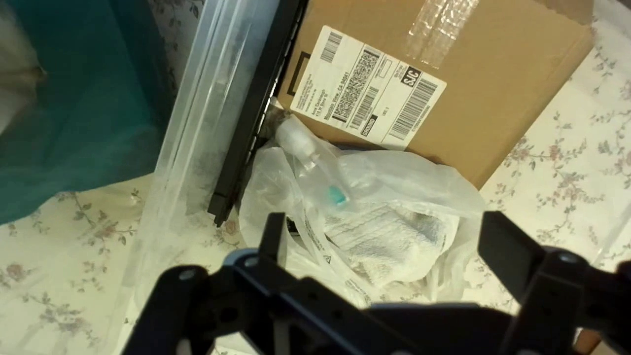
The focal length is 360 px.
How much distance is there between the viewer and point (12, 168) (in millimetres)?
391

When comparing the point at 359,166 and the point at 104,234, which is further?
the point at 104,234

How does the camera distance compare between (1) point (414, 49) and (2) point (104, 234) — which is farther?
(2) point (104, 234)

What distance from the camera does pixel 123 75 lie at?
14.50 inches

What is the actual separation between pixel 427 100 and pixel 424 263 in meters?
0.186

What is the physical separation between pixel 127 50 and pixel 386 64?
10.52 inches

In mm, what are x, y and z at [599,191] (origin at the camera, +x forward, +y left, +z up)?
(583, -452, -17)

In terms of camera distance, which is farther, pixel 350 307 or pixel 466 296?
pixel 466 296

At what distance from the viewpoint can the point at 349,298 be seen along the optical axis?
38.5 centimetres

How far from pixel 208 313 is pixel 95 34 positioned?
0.342m

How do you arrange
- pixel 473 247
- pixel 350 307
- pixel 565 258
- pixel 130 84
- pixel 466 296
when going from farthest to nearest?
1. pixel 466 296
2. pixel 473 247
3. pixel 130 84
4. pixel 565 258
5. pixel 350 307

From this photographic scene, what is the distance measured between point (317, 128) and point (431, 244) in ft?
0.632

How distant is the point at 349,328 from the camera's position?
80 millimetres

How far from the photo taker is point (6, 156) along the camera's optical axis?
38.7cm

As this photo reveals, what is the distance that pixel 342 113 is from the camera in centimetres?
43.6

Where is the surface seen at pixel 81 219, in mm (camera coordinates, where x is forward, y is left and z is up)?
(545, 357, -59)

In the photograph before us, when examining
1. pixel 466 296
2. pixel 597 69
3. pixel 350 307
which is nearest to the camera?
pixel 350 307

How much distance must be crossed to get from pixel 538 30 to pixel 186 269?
1.356ft

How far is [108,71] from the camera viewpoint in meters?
0.363

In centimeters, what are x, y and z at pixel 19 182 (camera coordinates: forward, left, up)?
(40.9, 33.7, -0.2)

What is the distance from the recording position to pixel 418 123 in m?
0.439

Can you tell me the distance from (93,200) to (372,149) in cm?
41.8

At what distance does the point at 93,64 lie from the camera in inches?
14.07
